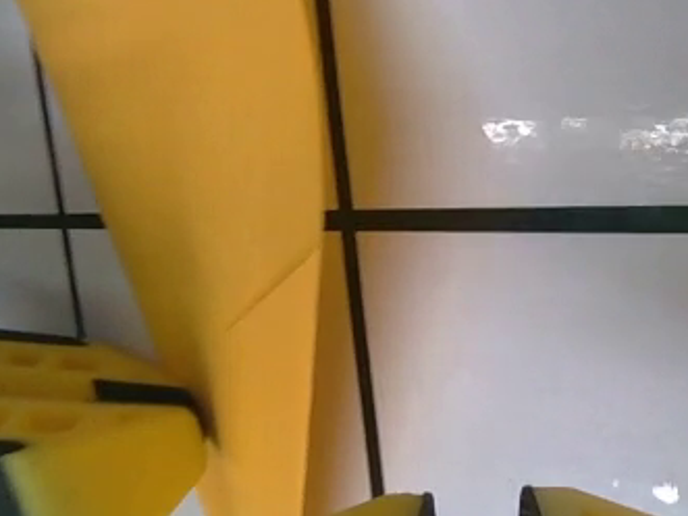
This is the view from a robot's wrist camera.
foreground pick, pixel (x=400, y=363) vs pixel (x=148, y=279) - Pixel (x=400, y=363).
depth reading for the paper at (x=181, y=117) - 172 millimetres.
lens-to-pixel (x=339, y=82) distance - 147 millimetres.
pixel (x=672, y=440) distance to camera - 116 millimetres.
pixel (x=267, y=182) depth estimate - 155 millimetres.
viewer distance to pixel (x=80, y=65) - 194 millimetres.
